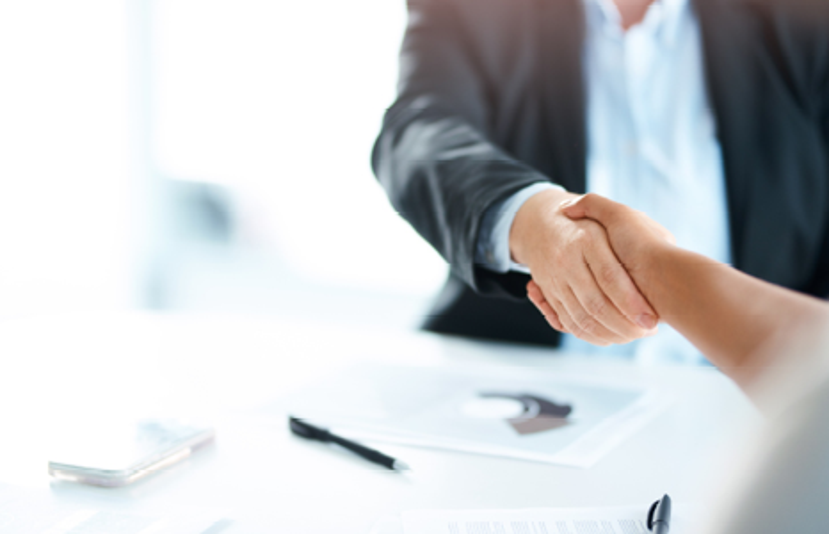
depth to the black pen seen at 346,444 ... 741 millimeters
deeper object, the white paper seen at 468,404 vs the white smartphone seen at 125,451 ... the white paper
